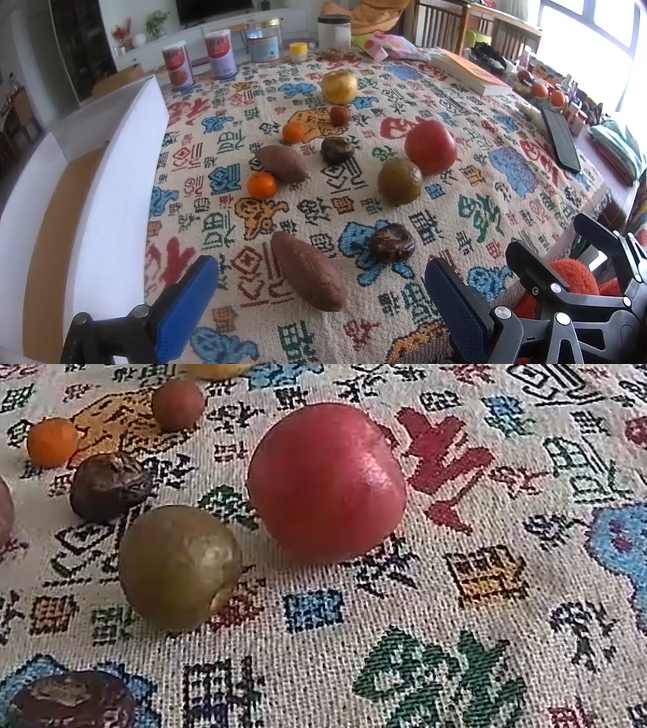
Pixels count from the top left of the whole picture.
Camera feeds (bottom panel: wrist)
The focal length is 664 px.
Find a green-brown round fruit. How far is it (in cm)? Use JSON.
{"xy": [180, 567], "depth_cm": 23.9}
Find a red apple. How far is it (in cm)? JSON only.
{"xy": [327, 482], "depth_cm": 25.5}
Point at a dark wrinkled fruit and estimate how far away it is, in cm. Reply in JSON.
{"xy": [77, 715], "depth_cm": 20.2}
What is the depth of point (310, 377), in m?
0.436
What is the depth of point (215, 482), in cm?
34.4
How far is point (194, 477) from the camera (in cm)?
34.9
